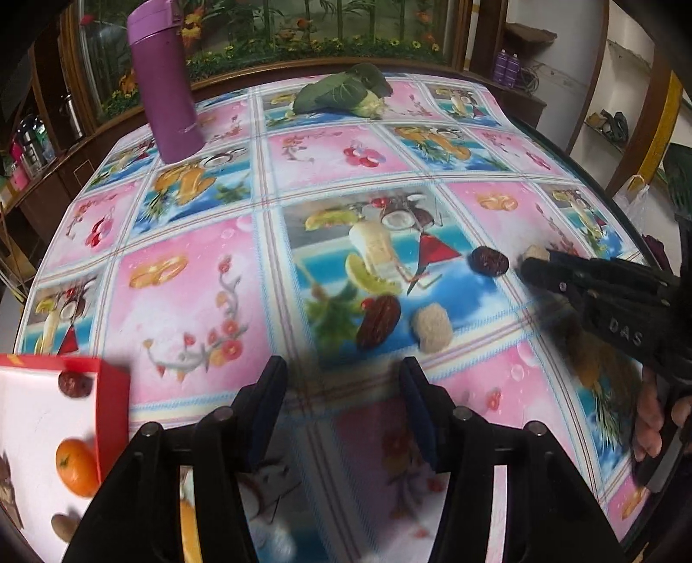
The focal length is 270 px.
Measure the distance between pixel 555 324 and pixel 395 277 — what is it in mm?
119

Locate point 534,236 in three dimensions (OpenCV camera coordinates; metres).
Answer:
(0.164, -0.049, 0.183)

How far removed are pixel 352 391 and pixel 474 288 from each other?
97 mm

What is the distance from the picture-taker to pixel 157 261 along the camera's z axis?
162 millimetres

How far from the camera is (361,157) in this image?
23.4 cm

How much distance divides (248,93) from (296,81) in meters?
0.083

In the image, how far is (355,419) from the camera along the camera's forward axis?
112mm

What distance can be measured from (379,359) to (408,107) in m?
0.397

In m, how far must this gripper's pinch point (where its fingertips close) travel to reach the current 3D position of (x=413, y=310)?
0.048

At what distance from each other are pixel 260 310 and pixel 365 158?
0.586 feet

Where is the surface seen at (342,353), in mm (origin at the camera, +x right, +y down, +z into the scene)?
(0, 30, 130)

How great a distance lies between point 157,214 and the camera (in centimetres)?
19.3

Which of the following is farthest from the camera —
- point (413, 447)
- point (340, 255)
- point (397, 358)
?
point (340, 255)

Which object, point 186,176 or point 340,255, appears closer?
point 340,255

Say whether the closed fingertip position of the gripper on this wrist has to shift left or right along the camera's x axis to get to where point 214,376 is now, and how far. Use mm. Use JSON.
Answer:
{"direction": "left", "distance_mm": 66}

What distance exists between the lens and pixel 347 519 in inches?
3.34

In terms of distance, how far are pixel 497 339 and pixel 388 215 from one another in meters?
0.112

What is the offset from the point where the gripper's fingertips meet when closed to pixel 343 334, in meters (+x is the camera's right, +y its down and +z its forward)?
(0.000, -0.014, 0.005)

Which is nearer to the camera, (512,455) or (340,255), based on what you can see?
(512,455)

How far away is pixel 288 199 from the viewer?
0.195 metres

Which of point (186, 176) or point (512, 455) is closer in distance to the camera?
point (512, 455)

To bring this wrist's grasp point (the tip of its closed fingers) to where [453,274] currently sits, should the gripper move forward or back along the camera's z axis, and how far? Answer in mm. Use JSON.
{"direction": "forward", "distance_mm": 27}

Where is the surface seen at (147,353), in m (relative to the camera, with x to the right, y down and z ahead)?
(-0.116, 0.036, 0.125)

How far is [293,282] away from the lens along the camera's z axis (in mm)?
153

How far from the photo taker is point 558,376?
11.8cm

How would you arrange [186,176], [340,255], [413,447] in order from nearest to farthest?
[413,447], [340,255], [186,176]

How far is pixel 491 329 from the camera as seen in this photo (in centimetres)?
13.7
